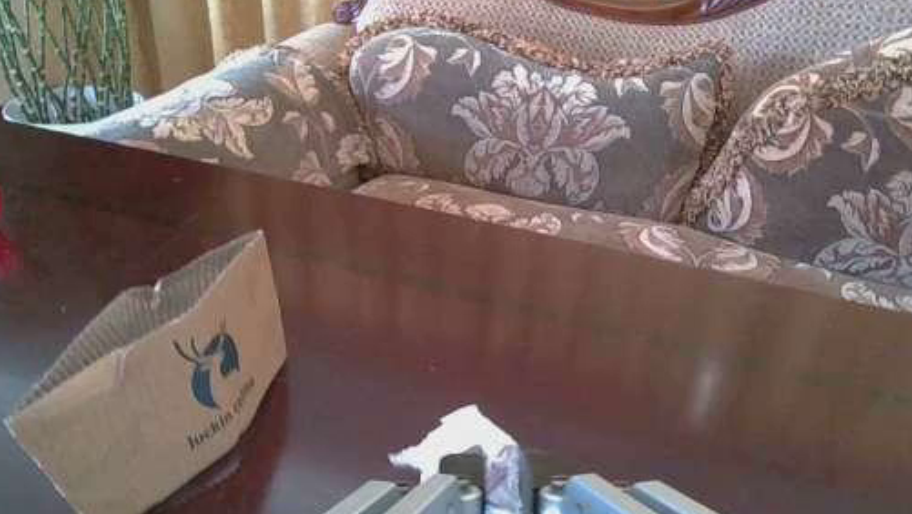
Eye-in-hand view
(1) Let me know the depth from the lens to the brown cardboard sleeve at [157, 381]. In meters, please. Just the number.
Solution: 0.22
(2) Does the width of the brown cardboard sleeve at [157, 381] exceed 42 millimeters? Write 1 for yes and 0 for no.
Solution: 1
